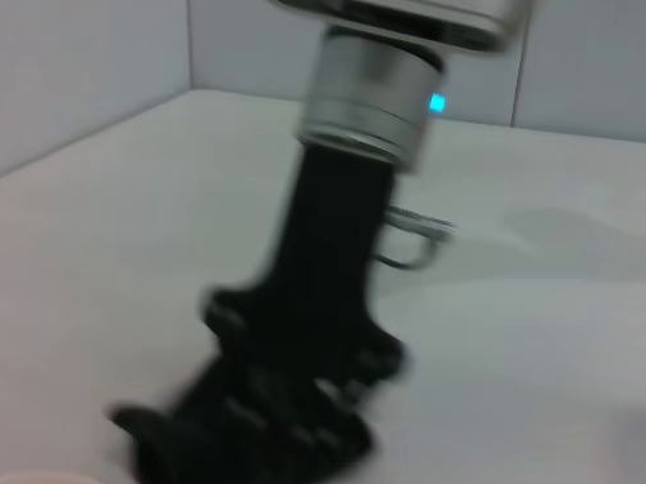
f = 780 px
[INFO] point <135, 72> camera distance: 84.5 cm
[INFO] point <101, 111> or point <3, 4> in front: Point <3, 4>
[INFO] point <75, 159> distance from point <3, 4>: 14.3 cm
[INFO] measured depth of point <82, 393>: 40.4 cm
